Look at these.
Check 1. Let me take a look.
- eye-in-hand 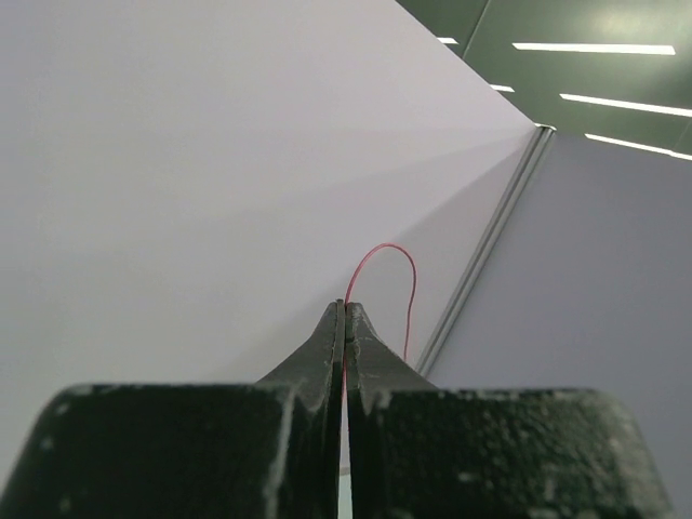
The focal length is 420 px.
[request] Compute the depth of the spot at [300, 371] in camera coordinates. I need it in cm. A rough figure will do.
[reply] 9 cm
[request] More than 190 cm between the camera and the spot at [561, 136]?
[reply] nope
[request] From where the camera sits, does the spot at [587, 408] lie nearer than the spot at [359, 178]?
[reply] yep
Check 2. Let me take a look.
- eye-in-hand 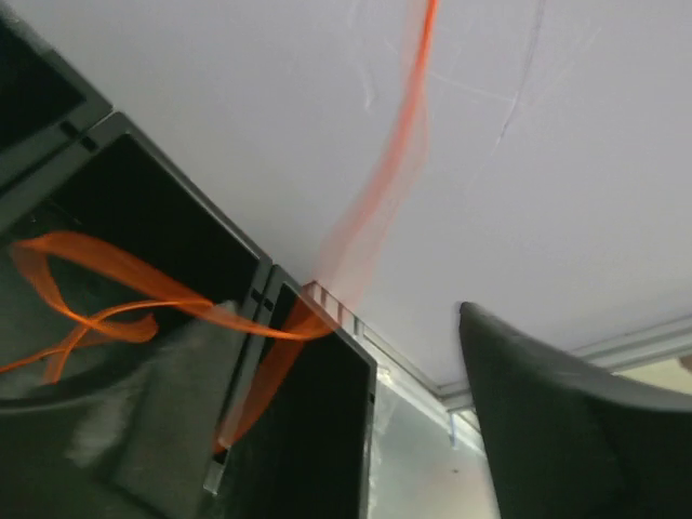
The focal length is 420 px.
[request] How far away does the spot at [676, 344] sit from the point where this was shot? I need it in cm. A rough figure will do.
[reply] 48 cm
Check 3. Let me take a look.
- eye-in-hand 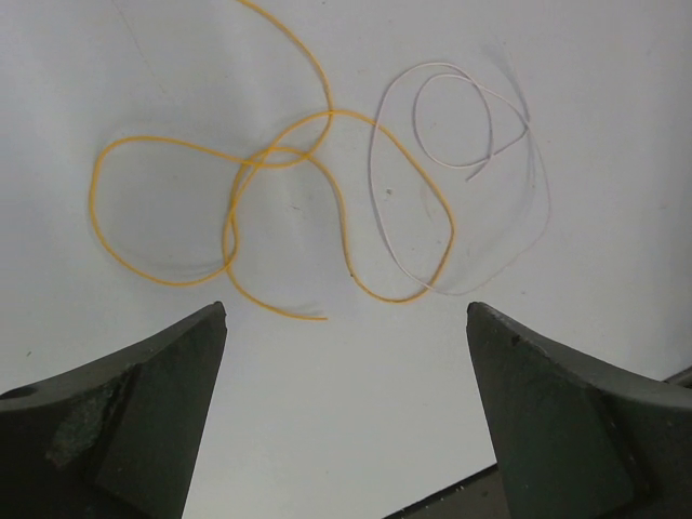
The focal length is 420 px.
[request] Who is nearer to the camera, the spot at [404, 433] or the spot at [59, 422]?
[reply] the spot at [59, 422]
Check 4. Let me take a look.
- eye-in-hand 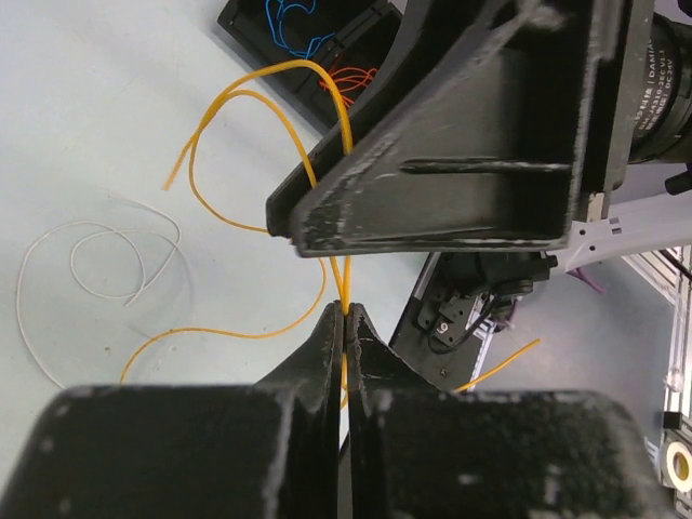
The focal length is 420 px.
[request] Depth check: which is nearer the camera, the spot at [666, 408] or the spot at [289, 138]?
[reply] the spot at [289, 138]
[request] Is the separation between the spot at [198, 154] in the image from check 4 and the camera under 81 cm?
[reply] yep
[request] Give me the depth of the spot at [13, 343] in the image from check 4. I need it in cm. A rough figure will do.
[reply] 35 cm
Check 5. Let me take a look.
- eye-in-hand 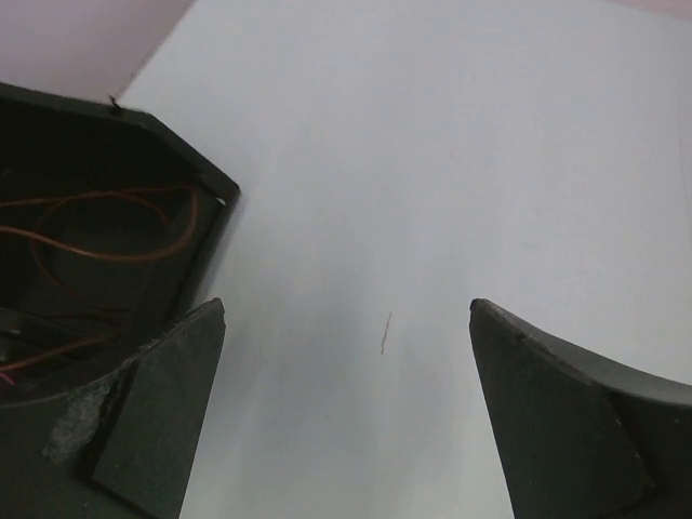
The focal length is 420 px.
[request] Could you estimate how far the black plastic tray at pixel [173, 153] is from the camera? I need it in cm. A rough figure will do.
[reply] 23 cm
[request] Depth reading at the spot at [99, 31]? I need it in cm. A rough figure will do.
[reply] 34 cm
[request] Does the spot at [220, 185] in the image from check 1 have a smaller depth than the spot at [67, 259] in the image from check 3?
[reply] nope
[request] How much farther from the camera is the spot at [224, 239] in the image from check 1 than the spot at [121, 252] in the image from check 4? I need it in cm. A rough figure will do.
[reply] 23 cm
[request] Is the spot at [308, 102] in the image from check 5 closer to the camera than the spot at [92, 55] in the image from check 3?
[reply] nope
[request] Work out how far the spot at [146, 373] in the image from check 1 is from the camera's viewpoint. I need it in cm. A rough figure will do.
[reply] 65 cm
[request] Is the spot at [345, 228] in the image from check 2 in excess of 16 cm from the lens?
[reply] yep
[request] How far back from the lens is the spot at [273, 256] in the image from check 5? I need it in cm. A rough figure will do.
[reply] 27 cm
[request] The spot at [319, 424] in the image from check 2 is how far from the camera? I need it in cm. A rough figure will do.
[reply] 31 cm
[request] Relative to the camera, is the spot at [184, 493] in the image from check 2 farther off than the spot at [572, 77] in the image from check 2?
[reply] nope
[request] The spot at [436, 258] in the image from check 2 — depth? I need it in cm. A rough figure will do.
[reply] 42 cm
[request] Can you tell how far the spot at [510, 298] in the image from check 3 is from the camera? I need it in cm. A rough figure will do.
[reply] 35 cm
